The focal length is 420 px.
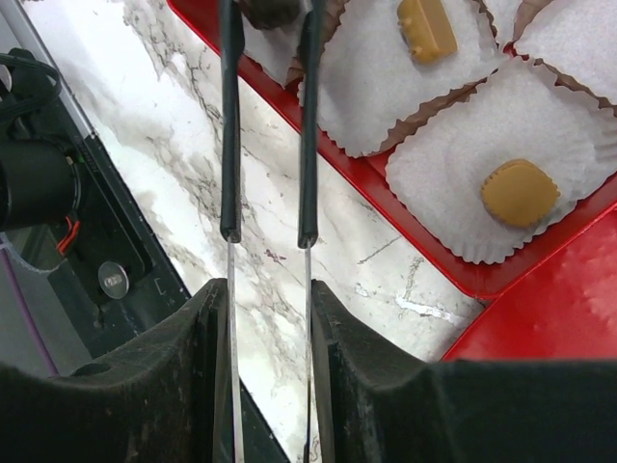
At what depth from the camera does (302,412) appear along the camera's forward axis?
0.281 m

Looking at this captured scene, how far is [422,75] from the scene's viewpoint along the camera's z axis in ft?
0.678

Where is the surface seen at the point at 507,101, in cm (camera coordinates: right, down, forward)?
(9.0, -5.9, 19.4)

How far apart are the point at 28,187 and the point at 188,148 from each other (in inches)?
4.17

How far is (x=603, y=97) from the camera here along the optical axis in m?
0.173

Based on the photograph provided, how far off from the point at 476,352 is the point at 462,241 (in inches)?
2.50

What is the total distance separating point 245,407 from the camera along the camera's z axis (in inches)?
11.77

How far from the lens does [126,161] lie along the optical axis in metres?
0.292

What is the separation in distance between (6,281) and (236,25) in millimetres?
352

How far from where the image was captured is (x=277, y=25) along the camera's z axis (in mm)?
161

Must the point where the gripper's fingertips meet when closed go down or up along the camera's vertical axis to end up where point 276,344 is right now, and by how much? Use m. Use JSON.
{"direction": "down", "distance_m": 0.056}

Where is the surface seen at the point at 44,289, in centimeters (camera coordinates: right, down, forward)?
(-23.0, 5.1, 35.0)

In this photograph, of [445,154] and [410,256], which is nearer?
[445,154]

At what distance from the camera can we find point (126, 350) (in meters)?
0.082

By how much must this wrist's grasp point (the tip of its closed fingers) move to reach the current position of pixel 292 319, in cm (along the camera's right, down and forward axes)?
(0.3, 3.7, 12.1)

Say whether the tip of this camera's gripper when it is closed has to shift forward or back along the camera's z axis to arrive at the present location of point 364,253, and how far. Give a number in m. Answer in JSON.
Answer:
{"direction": "forward", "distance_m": 0.094}

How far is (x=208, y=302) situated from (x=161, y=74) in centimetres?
20.8

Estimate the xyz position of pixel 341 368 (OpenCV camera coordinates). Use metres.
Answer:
(0.006, 0.024, 0.072)

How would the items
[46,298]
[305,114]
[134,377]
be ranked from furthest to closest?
[46,298], [305,114], [134,377]

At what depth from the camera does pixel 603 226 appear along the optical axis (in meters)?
0.197

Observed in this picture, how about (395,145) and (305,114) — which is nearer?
(305,114)

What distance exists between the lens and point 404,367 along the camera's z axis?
71 millimetres

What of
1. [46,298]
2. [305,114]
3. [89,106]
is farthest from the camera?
[46,298]

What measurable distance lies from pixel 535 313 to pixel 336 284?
10.5cm

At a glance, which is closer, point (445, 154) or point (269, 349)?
point (445, 154)

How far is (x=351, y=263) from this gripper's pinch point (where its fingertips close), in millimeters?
106

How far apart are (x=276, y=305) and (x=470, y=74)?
0.561ft
